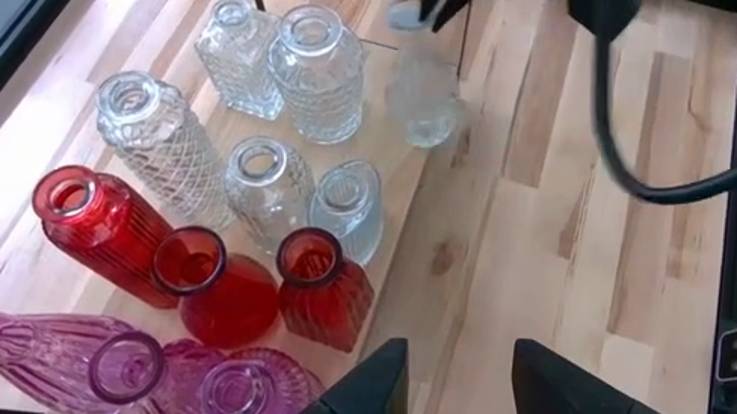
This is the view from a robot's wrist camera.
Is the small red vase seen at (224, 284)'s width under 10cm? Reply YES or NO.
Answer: YES
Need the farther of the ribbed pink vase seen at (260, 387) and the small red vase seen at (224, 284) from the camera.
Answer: small red vase
